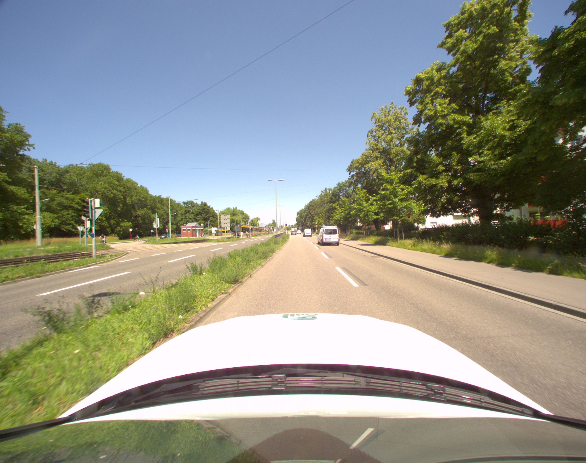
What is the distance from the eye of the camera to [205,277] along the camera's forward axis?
6.37 metres

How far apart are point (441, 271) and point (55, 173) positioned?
81694 mm

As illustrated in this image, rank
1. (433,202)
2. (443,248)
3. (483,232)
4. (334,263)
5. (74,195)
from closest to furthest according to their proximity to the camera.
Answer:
(334,263)
(443,248)
(483,232)
(433,202)
(74,195)

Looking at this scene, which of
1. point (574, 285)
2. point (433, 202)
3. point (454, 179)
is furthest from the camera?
point (433, 202)

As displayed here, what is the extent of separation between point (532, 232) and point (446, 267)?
263 inches

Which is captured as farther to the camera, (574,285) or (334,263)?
(334,263)

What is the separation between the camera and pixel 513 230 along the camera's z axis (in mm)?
11464

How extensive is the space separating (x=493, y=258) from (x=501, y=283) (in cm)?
371

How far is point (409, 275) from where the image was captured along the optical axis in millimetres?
7149

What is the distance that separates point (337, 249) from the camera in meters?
16.9

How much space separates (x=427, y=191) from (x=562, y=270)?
12627 mm

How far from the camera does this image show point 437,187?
1659 centimetres

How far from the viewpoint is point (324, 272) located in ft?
26.2

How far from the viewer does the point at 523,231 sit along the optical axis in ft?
36.1

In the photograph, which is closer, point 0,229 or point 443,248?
point 443,248

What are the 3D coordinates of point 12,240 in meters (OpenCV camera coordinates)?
(-40.90, 1.52, 31.54)

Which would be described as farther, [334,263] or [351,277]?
[334,263]

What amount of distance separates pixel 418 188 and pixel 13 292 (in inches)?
852

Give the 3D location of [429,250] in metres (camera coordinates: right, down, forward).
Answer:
(7.32, 1.11, 12.09)

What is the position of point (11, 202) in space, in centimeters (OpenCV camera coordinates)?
(-4771, -450, 3663)

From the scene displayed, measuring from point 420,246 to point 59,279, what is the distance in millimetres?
17197

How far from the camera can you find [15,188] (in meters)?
34.2

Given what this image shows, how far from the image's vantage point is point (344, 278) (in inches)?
269
